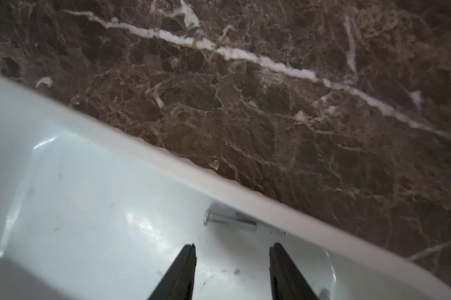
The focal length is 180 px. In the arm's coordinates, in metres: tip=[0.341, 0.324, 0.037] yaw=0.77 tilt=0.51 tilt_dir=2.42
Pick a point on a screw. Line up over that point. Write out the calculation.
Screw: at (228, 221)
Spot straight below the gripper: (232, 238)
Error right in the picture ~ -0.002 m
Error up in the picture ~ 0.010 m
Picture right, in the arm's axes = (cos(yaw), sin(yaw)) = (cos(0.77), sin(0.77)) = (0.718, 0.696)
Picture up, in the arm's axes = (-sin(yaw), cos(yaw)) = (-0.696, 0.718)
Move = error right * picture right + error up * picture up = -0.002 * (0.718, 0.696) + 0.010 * (-0.696, 0.718) = (-0.008, 0.006) m
Target = tip + move = (0.341, 0.324) + (-0.008, 0.006) = (0.333, 0.330) m
Length of the move = sqrt((-0.008)**2 + 0.006**2) = 0.010 m
Already lined up (within 0.02 m)? 0.010 < 0.02, so yes
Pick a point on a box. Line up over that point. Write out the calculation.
Box: at (72, 200)
Spot straight below the gripper: (232, 238)
Error right in the picture ~ -0.108 m
Error up in the picture ~ 0.021 m
Picture right, in the arm's axes = (cos(yaw), sin(yaw)) = (cos(0.77), sin(0.77)) = (0.718, 0.696)
Picture up, in the arm's axes = (-sin(yaw), cos(yaw)) = (-0.696, 0.718)
Move = error right * picture right + error up * picture up = -0.108 * (0.718, 0.696) + 0.021 * (-0.696, 0.718) = (-0.092, -0.060) m
Target = tip + move = (0.341, 0.324) + (-0.092, -0.060) = (0.249, 0.264) m
Length of the move = sqrt((-0.092)**2 + (-0.060)**2) = 0.110 m
Already lined up (within 0.02 m)? 0.110 >= 0.02, so no
